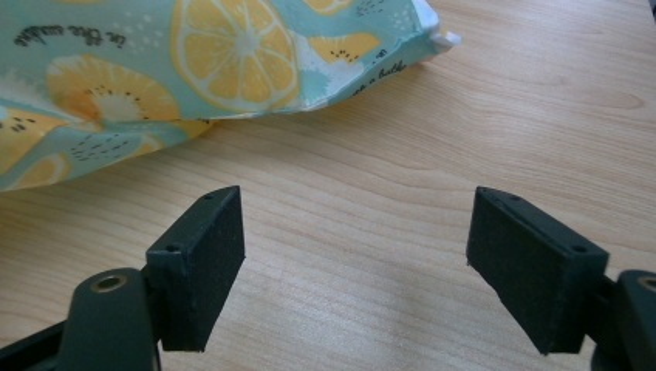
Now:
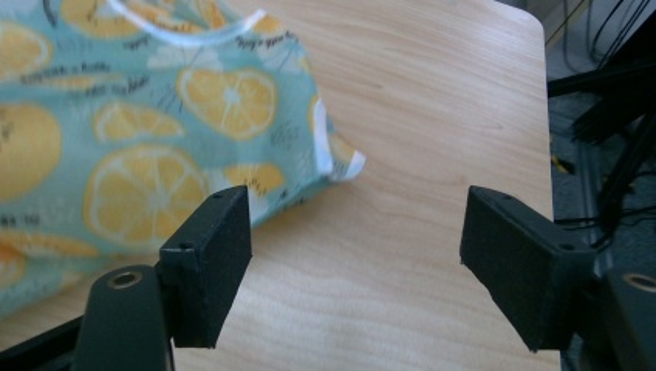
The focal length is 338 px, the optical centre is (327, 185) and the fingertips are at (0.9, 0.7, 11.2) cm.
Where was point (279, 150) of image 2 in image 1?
[368, 16]
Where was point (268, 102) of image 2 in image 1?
out of view
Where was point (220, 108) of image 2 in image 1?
out of view
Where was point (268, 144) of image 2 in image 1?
[354, 12]
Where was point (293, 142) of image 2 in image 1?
[385, 5]
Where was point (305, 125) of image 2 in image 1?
out of view
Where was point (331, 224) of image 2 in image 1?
[420, 118]
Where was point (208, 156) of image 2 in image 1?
[292, 18]
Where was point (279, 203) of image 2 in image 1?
[375, 64]
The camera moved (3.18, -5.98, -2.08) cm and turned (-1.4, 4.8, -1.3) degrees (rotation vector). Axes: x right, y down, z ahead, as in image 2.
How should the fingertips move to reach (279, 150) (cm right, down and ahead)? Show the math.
In image 1: (368, 16)
Lens distortion: small
Without the rotation = (368, 16) rotated by (1.4, -4.8, 1.3) degrees = (344, 7)
Parallax in y = 7 - 150 = -143 px
Pixels from centre = 7 - 185 = -178 px
Depth = (focal length * move down - pixels from centre * move ahead) / parallax = (338 * (-5.98) - (-178) * (-2.08)) / (-143) = (-2021.24 - 370.24) / (-143) = -2391.48 / (-143) = 16.7 cm
Right of the camera = (x - centre x) * depth / focal length = (279 - 327) * 16.7 / 338 = -2.4 cm
Down from the camera = (y - centre y) * depth / focal length = (150 - 185) * 16.7 / 338 = -1.7 cm
Offset = (right, down, depth) - fingertips = (-2.4, -1.7, 16.7) - (0.9, 0.7, 11.2) = (-3.3, -2.4, 5.5) cm
Is that point where the fingertips would close? no
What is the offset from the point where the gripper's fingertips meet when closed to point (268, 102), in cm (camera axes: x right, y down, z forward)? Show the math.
In image 1: out of view, so can't triangulate
Estimated depth ≈ 17.9 cm
Right of the camera = (x - centre x) * depth / focal length = (268 - 327) * 17.9 / 338 = -3.1 cm
Down from the camera = (y - centre y) * depth / focal length = (102 - 185) * 17.9 / 338 = -4.4 cm
Offset = (right, down, depth) - fingertips = (-3.1, -4.4, 17.9) - (0.9, 0.7, 11.2) = (-4.0, -5.1, 6.7) cm
Is that point where the fingertips would close? no
